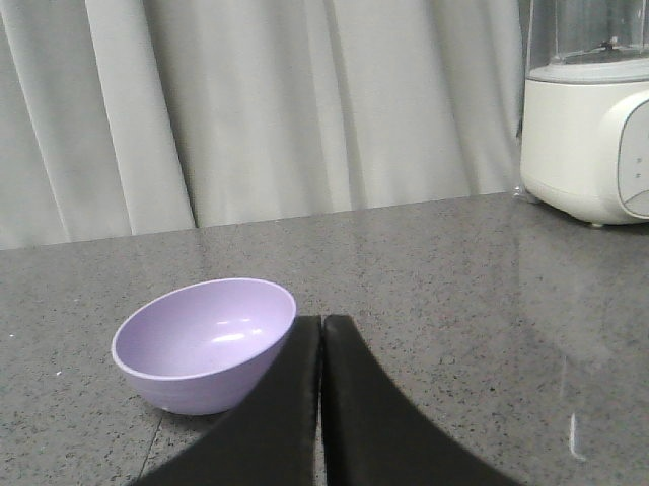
Question: Could you estimate how far the bowl seen at 195,349 is from the camera?
Answer: 41.1 cm.

Question: How far must I translate sideways so my jaws align with the bowl seen at 195,349?
Answer: Left 10.2 cm.

